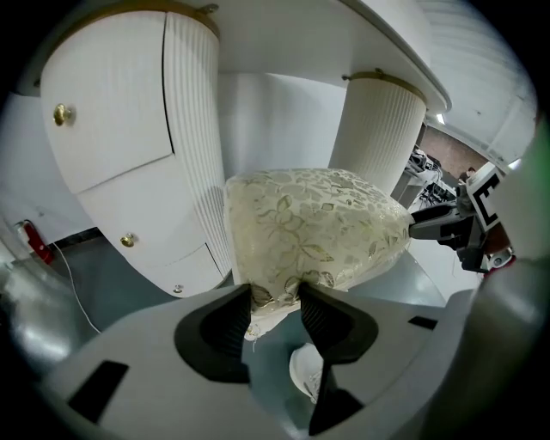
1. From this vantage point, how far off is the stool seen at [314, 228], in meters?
The stool seen at [314, 228] appears at a camera distance of 0.116 m.
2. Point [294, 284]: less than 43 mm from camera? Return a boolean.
false
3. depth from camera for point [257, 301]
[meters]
From where the picture was taken, point [257, 301] is about 0.090 m away.
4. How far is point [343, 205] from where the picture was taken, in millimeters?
Seen from the camera, point [343, 205] lies at a depth of 133 mm.
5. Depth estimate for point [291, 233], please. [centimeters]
The estimated depth of point [291, 233] from the camera is 11.3 cm.
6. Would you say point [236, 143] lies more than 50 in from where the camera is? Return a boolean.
false
